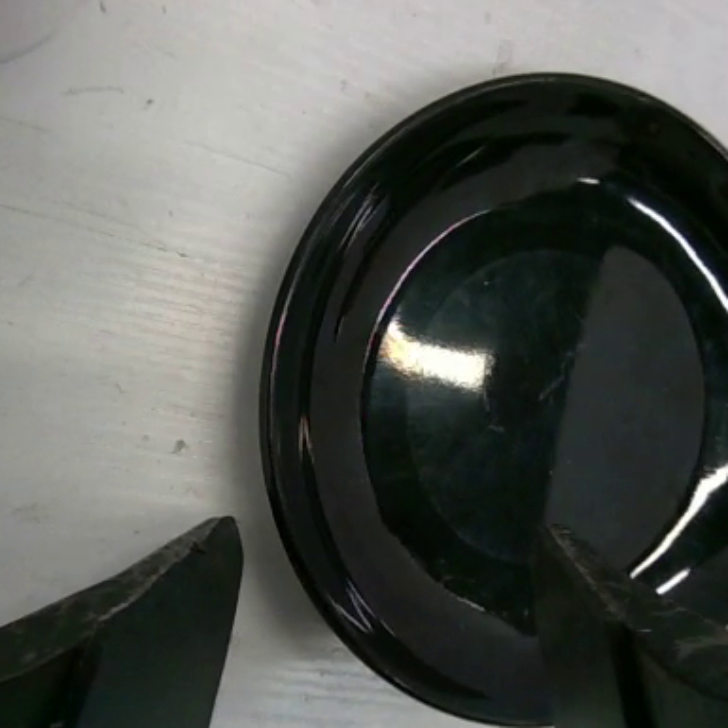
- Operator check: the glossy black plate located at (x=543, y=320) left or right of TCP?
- Right
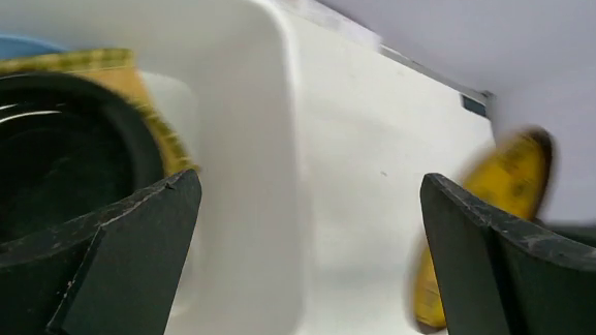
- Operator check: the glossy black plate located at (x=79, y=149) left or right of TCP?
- Left
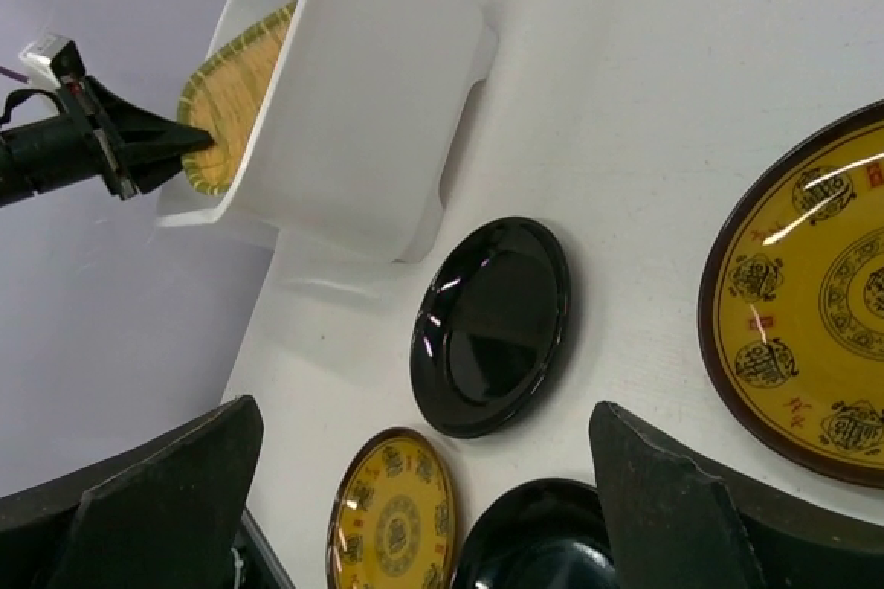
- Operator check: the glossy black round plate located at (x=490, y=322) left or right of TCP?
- Right
